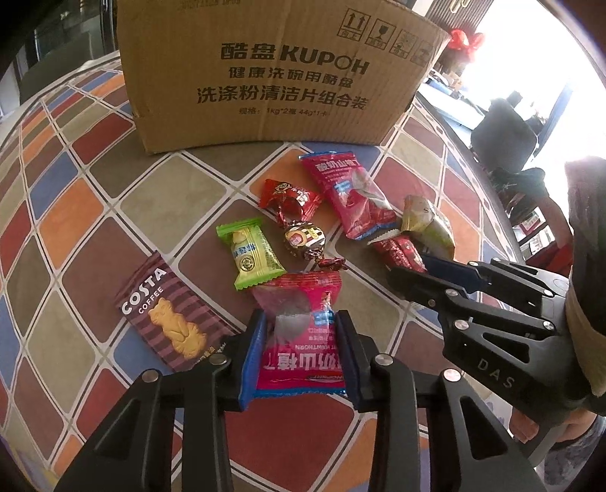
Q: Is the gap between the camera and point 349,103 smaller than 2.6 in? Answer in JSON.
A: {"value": false}
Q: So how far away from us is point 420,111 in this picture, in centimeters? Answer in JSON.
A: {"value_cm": 31.0}
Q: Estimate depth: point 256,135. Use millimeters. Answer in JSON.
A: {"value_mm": 172}
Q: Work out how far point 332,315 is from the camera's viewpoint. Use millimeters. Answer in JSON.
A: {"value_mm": 111}
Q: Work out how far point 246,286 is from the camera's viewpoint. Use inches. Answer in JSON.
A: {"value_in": 5.0}
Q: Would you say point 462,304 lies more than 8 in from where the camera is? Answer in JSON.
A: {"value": false}
